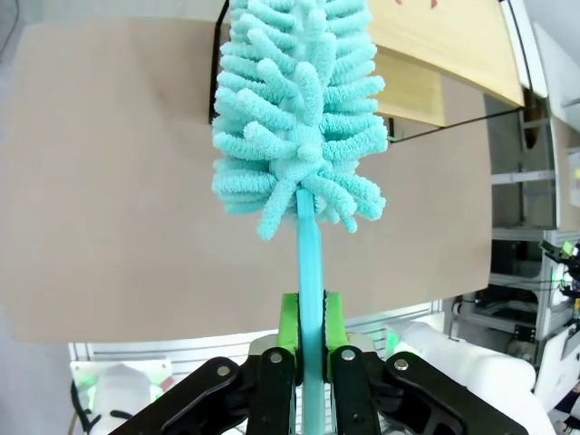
Input: Depth of the spot at pixel column 567, row 216 from the viewer?
a) 183 mm
b) 354 mm
c) 685 mm
d) 1325 mm
Output: d
Input: Depth of the spot at pixel column 266, row 320 from the viewer?
a) 411 mm
b) 608 mm
Output: b
Input: Depth of the spot at pixel column 142, row 51 from the viewer?
a) 180 mm
b) 108 mm
c) 302 mm
d) 506 mm
Output: d
Input: Depth of the spot at pixel column 333, row 352 from the viewer?
a) 109 mm
b) 239 mm
c) 50 mm
d) 524 mm
Output: a
